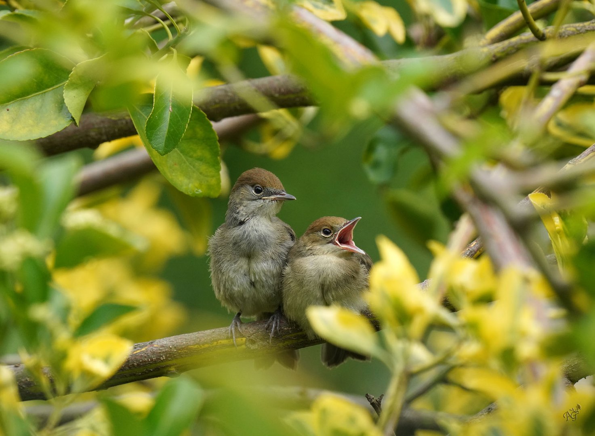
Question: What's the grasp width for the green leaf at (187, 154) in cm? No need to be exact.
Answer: About 3 cm across.

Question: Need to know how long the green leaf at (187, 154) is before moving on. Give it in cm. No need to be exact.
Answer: around 6 cm

